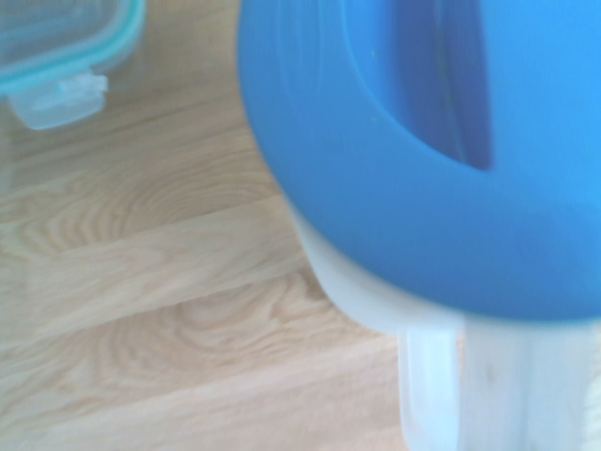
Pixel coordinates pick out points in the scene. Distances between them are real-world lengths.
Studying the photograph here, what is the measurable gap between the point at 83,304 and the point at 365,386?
169mm

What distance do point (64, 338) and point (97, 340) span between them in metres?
0.02

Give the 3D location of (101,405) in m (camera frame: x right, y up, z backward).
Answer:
(-0.112, -0.104, -0.322)

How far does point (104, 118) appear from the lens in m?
0.36

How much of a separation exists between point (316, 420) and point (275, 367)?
0.04 m

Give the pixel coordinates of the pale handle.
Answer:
(432, 395)

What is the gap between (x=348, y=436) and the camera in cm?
31.1

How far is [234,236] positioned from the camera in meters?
0.34

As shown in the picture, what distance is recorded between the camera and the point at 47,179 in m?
0.35

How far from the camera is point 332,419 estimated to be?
313 mm

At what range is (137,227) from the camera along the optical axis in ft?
1.12

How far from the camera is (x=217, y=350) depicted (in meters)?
0.32

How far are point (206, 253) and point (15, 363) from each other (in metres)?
0.12

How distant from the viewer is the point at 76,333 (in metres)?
0.33

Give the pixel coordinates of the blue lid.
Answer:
(423, 160)

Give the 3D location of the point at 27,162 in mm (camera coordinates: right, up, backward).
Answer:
(-168, 36, -353)
